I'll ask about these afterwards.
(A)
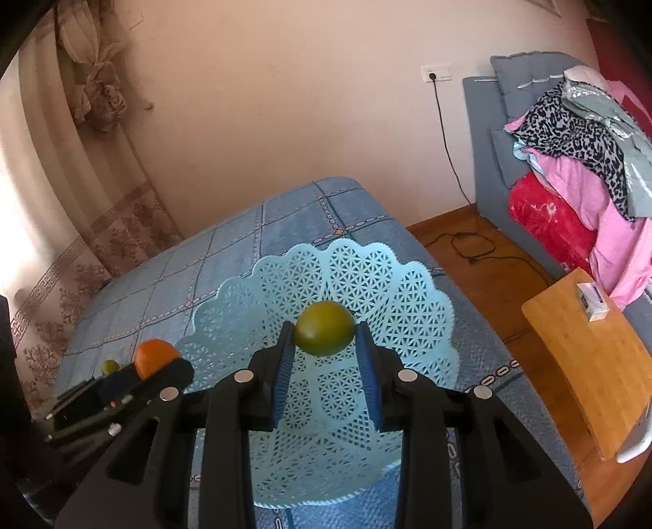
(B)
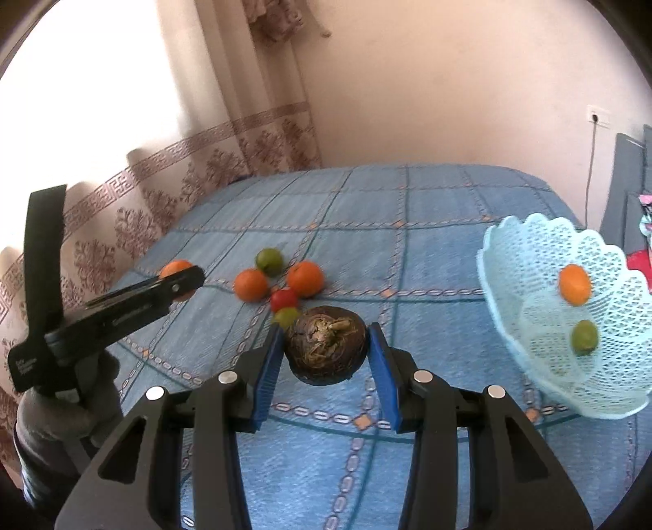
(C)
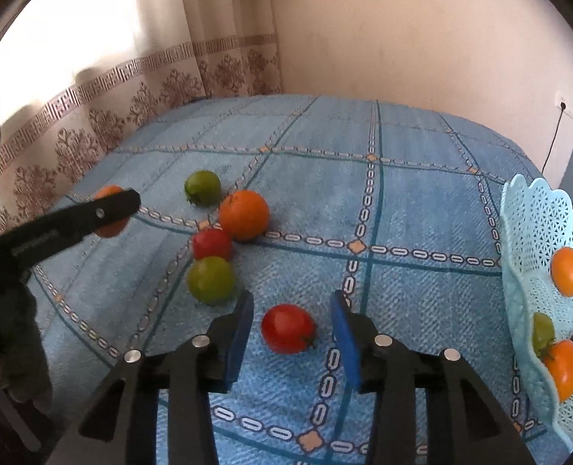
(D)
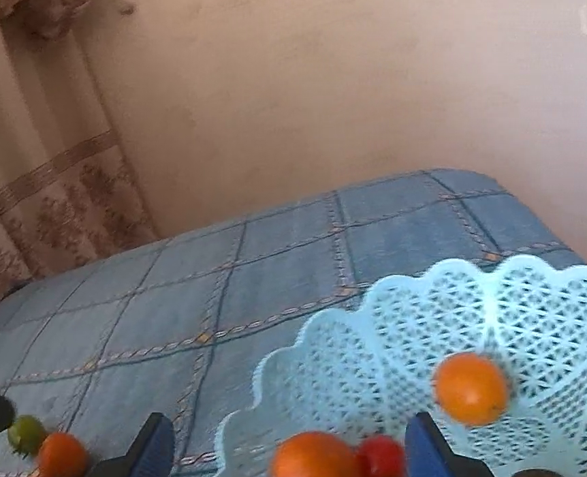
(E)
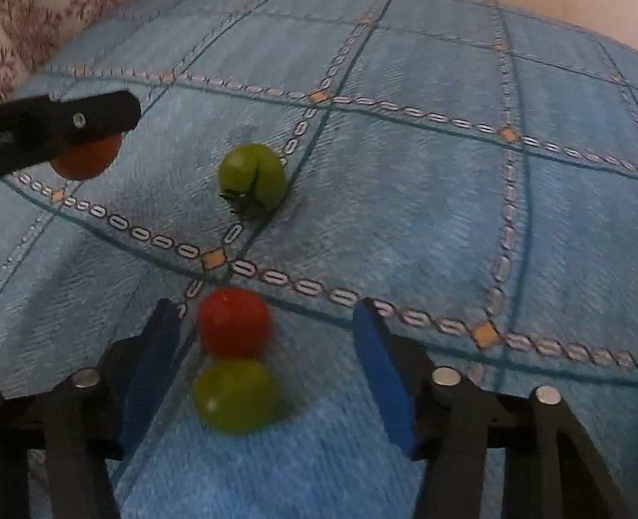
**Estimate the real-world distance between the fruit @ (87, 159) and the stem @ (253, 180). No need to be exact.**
Roughly 74 mm

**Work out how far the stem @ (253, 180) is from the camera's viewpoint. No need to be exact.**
Roughly 160 mm

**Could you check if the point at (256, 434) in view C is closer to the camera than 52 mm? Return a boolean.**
False

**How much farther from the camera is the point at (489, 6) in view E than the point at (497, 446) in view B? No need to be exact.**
272 mm

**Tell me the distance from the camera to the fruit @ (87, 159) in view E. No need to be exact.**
Roughly 126 mm

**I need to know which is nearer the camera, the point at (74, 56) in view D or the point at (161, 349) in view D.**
The point at (161, 349) in view D

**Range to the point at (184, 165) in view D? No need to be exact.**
Roughly 1227 mm

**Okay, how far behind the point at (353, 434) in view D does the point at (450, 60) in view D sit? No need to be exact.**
Roughly 845 mm

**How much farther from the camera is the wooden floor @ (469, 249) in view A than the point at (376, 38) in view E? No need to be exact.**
959 mm

